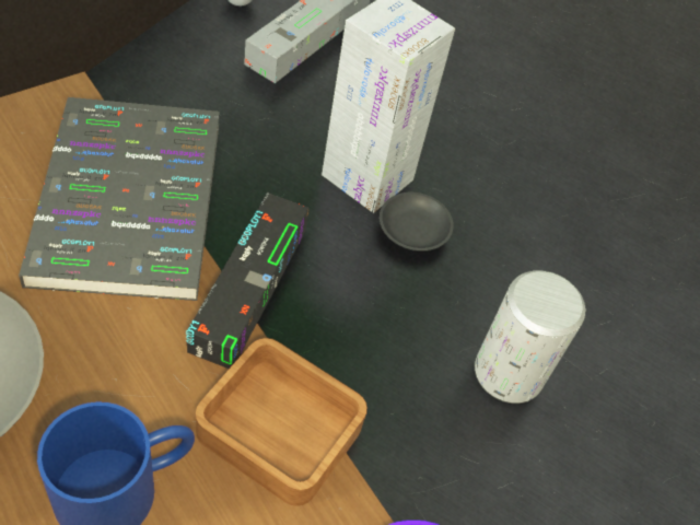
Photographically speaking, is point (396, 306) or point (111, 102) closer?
point (396, 306)

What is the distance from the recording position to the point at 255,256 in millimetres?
839

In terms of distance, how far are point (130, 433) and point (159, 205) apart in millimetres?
259

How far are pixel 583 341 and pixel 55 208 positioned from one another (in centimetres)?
52.4

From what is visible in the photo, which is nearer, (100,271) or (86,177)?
(100,271)

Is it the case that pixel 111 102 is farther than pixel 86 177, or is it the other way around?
pixel 111 102

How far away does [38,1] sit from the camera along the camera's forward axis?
4.641 ft

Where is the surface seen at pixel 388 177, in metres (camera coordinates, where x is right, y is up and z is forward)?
(0.039, 0.085, 0.911)

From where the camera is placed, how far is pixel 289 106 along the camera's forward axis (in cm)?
101.8

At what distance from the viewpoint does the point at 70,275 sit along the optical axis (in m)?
0.82

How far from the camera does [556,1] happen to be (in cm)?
120.3

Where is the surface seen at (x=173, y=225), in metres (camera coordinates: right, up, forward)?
(-0.170, 0.035, 0.869)

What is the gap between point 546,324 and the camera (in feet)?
2.40

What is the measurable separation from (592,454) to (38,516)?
0.47m

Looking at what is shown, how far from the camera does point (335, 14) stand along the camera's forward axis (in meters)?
1.07

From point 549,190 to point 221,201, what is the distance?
1.174 ft

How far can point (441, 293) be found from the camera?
889 millimetres

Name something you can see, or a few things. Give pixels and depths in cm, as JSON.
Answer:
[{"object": "mug", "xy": [104, 464], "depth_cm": 73.4}, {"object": "can", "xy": [528, 336], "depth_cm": 73.8}, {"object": "bowl", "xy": [416, 221], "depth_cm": 93.5}, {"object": "book", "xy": [124, 201], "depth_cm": 87.8}]
